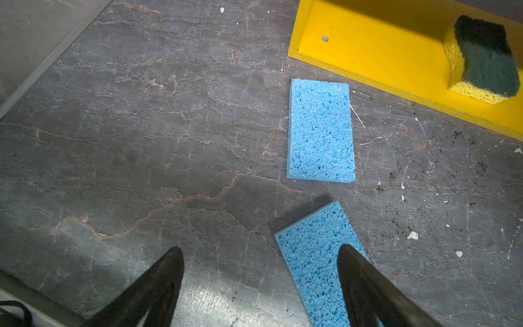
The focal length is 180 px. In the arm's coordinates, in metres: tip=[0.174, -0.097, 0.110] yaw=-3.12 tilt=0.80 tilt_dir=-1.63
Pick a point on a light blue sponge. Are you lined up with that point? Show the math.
Light blue sponge: at (320, 157)
Going straight down, the gripper lands at: (250, 241)
Offset right in the image ~ 0.080 m
Offset up in the image ~ 0.084 m
Image right, in the arm's axes = (cos(yaw), sin(yaw)) = (cos(-3.12), sin(-3.12)) = (-1.000, -0.022)
Image up, in the arm's axes = (-sin(yaw), cos(yaw)) = (0.022, -1.000)
Move = offset right * image right + offset up * image up = 0.080 * (-1.000, -0.022) + 0.084 * (0.022, -1.000) = (-0.078, -0.086) m
Target = tip + move = (0.174, -0.097) + (-0.078, -0.086) = (0.096, -0.183) m
Length of the move = sqrt((-0.078)**2 + (-0.086)**2) = 0.116 m
Lined up (within 0.02 m)? 0.116 >= 0.02, so no
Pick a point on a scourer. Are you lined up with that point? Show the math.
Scourer: at (474, 70)
Going straight down, the gripper lands at: (250, 241)
Offset right in the image ~ 0.280 m
Offset up in the image ~ 0.185 m
Image right, in the arm's axes = (cos(yaw), sin(yaw)) = (cos(-3.12), sin(-3.12)) = (-1.000, -0.022)
Image up, in the arm's axes = (-sin(yaw), cos(yaw)) = (0.022, -1.000)
Move = offset right * image right + offset up * image up = 0.280 * (-1.000, -0.022) + 0.185 * (0.022, -1.000) = (-0.276, -0.191) m
Target = tip + move = (0.174, -0.097) + (-0.276, -0.191) = (-0.102, -0.288) m
Length of the move = sqrt((-0.276)**2 + (-0.191)**2) = 0.336 m
Lined up (within 0.02 m)? 0.336 >= 0.02, so no
